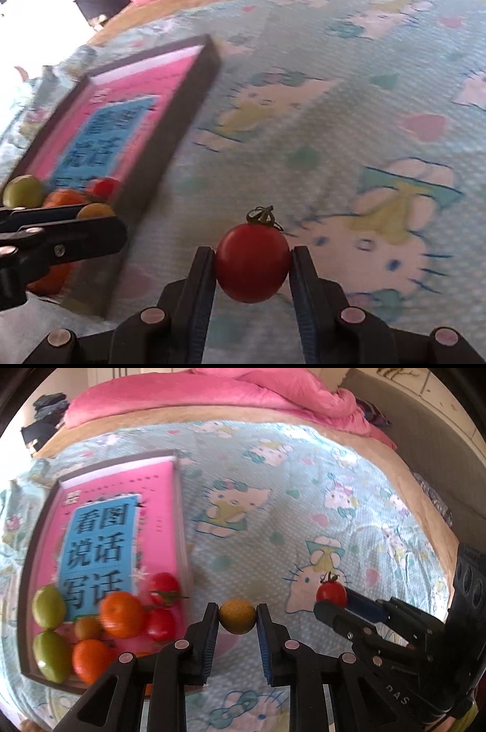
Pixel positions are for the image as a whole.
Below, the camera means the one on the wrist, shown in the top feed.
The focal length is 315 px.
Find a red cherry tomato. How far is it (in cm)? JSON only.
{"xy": [252, 261], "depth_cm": 10.8}
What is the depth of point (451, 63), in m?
0.22
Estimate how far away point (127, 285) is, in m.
0.19
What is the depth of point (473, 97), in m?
0.19
